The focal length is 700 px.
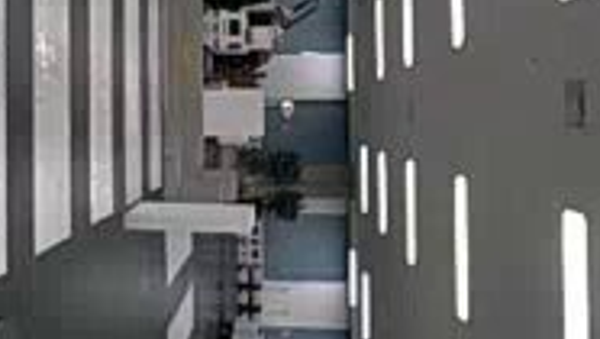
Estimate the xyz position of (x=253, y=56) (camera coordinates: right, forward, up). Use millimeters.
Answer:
(-726, 10439, 1690)

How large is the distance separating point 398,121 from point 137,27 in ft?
16.669

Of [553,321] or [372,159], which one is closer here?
[553,321]

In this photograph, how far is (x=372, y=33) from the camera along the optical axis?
11654 millimetres

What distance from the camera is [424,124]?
8005mm

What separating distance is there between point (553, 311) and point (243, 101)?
16.861 feet

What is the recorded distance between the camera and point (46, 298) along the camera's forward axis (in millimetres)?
3193

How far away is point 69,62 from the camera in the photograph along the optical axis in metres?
3.484

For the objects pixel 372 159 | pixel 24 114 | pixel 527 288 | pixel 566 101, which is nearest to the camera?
pixel 24 114

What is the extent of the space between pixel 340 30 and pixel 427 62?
18.688 feet

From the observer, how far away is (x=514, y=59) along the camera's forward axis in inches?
201.19

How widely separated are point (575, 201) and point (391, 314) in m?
6.248

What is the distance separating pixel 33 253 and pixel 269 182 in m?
10.923

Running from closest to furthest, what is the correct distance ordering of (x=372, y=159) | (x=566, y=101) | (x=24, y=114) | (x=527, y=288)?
(x=24, y=114), (x=566, y=101), (x=527, y=288), (x=372, y=159)

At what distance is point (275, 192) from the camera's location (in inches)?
547.81

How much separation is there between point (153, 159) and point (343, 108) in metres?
7.906

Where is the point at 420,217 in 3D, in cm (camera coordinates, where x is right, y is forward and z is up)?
(129.4, 836.9, -52.3)

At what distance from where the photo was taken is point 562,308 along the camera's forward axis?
441.2cm

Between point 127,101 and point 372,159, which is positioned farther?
point 372,159

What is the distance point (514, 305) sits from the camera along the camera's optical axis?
521.2 cm

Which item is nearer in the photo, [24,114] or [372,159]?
[24,114]

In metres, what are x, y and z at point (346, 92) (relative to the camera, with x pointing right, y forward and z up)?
(0.805, 13.470, 1.470)

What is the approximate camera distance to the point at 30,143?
2.954 metres
